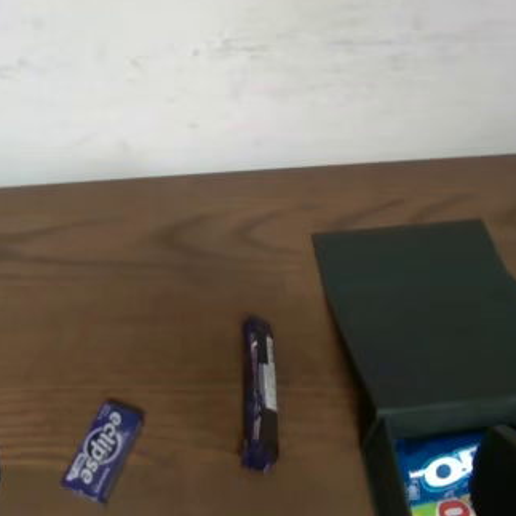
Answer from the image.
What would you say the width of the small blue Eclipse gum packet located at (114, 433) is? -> 4.0 cm
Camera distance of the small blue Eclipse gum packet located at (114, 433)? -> 44.3 cm
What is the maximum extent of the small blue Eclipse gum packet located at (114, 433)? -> 7.9 cm
